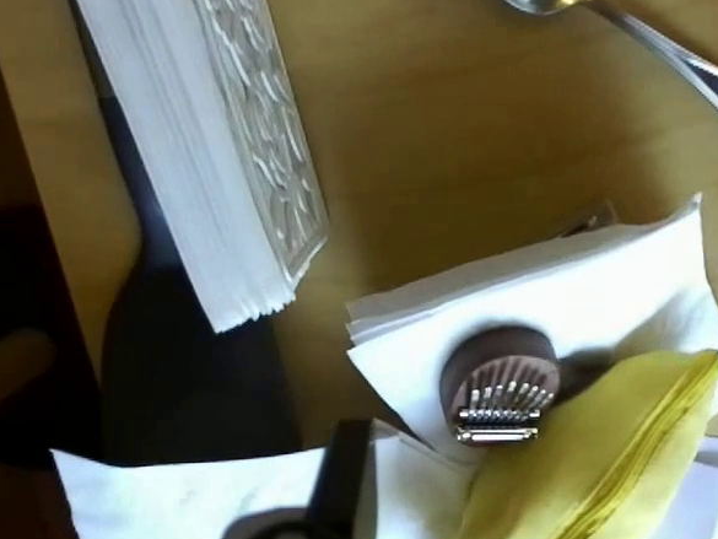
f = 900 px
Say the depth of the surface at (665, 422).
a: 25.7 cm
b: 40.1 cm
=> b
Checking: how far is the surface at (365, 145) from the surface at (578, 139)?
a: 10.4 cm
b: 22.5 cm
=> a
Distance, the surface at (544, 301) to the surface at (651, 384)?
a: 2.4 cm
b: 4.2 cm
c: 7.4 cm
=> c
